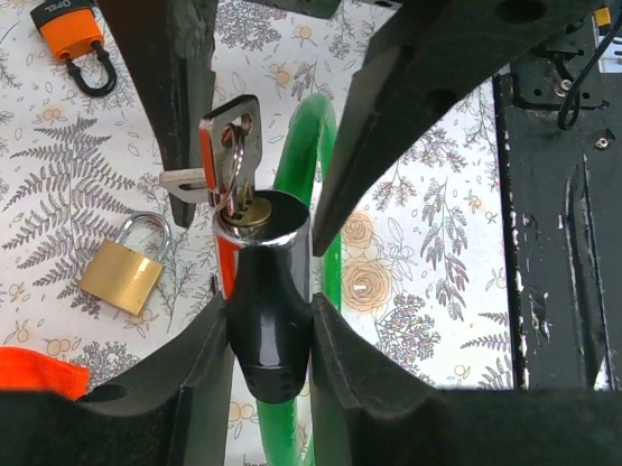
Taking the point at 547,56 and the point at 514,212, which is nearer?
the point at 514,212

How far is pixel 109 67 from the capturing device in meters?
0.375

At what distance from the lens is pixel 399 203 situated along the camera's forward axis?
374 mm

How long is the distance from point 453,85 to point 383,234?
26.1 cm

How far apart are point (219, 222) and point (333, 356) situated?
3.5 cm

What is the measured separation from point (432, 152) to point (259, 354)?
308 millimetres

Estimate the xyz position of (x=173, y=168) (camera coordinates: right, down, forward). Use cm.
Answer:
(-4.1, -1.9, 14.0)

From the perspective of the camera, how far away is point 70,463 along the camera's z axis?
3.6 centimetres

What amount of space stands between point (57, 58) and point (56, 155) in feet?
0.260

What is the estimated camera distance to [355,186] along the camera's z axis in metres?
0.142

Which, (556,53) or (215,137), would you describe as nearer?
(215,137)

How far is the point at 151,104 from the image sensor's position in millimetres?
124

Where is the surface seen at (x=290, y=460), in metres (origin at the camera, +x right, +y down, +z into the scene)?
(-0.007, 0.074, 0.155)

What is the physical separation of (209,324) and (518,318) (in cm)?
30.8

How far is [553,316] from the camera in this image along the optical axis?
36.1 centimetres

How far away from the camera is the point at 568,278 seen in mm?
371

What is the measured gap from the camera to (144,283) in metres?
0.324

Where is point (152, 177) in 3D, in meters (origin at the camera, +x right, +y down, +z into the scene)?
(-0.121, -0.042, 0.362)

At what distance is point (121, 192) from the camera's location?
35.7cm

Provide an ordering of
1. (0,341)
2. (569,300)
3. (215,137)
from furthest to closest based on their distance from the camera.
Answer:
(569,300)
(0,341)
(215,137)

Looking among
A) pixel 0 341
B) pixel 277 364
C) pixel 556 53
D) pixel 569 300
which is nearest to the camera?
pixel 277 364

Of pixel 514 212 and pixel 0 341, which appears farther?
pixel 514 212

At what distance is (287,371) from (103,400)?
60 millimetres
